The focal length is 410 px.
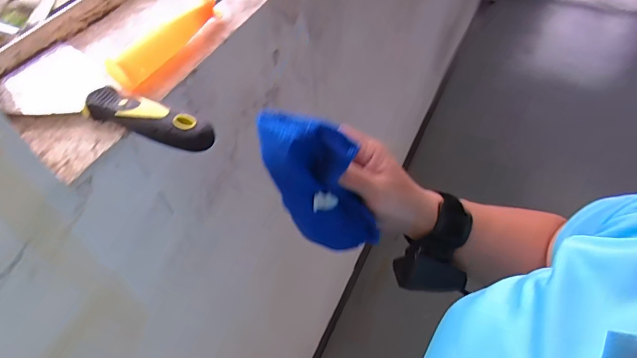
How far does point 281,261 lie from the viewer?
0.556 meters

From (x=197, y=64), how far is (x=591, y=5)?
8.791ft

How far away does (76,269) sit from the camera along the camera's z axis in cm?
31.3

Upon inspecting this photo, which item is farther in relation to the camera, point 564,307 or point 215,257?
point 215,257

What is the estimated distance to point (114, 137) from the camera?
12.33 inches

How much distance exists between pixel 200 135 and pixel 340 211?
0.456 feet

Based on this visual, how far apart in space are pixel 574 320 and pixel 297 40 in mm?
422

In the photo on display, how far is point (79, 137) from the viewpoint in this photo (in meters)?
0.314

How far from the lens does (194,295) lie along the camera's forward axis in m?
0.483

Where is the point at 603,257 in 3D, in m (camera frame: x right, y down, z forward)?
(0.164, 0.045, 0.237)

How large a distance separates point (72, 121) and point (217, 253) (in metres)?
0.233

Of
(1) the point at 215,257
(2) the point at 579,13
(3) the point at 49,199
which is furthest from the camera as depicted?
(2) the point at 579,13

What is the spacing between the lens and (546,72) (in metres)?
2.120

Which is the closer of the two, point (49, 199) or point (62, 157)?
point (49, 199)

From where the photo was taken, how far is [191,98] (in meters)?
0.370

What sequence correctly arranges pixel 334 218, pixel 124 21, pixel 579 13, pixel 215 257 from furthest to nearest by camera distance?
pixel 579 13
pixel 215 257
pixel 124 21
pixel 334 218

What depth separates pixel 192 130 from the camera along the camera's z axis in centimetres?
29.3

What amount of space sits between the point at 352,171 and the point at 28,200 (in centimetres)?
23.3

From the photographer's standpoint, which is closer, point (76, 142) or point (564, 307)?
point (564, 307)

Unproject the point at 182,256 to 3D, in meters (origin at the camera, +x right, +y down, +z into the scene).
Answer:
(-0.148, 0.084, 0.449)

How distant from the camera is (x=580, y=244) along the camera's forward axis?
0.848 feet

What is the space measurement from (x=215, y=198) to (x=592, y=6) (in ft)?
8.659

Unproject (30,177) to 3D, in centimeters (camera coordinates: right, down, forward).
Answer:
(-18.0, -0.1, 25.7)
